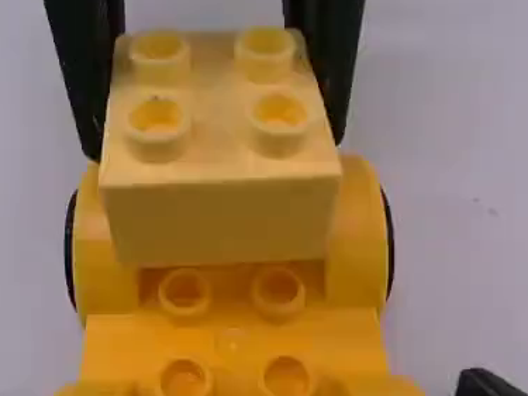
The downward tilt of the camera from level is 49 deg.
